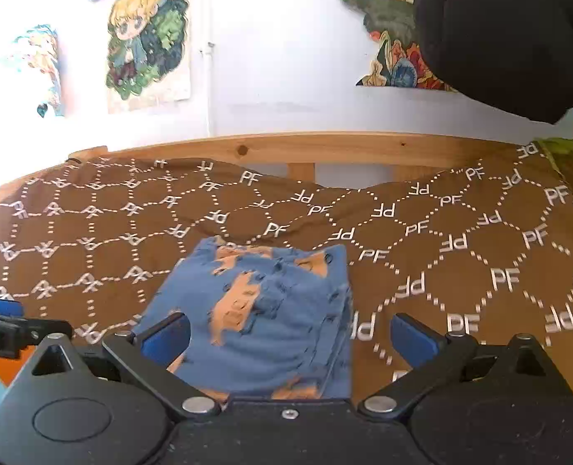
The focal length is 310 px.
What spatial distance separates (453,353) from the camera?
0.240ft

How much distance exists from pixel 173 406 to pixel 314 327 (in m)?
0.217

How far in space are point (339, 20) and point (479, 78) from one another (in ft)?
1.091

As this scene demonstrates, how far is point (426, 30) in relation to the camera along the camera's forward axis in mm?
286

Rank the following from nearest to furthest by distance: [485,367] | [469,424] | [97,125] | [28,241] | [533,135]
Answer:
[469,424] → [485,367] → [28,241] → [533,135] → [97,125]

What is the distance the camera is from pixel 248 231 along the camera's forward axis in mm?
458

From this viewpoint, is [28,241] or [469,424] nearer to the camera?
[469,424]

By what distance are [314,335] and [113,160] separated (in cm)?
57.1

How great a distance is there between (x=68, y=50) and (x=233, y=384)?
37.63 inches

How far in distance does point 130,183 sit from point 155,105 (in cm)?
22.3

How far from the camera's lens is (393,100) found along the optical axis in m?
0.514

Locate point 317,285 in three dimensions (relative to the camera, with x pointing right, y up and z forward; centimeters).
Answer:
(2.9, -4.9, 28.7)

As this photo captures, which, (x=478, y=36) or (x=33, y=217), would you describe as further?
(x=33, y=217)

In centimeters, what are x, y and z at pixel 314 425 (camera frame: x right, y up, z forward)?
(0.5, -3.6, 4.9)

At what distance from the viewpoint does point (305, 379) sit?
0.772 ft

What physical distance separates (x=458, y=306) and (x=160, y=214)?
1.462 feet

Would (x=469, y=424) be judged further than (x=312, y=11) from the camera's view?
No

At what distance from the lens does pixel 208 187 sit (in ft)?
1.720

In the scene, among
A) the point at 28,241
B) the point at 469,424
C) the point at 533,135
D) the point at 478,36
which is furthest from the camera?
the point at 533,135

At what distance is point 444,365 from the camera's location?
6.7 cm

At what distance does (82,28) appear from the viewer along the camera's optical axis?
1.912 feet

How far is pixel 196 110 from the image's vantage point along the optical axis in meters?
0.609

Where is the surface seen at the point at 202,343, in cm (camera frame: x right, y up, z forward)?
(-8.2, -10.7, 28.0)
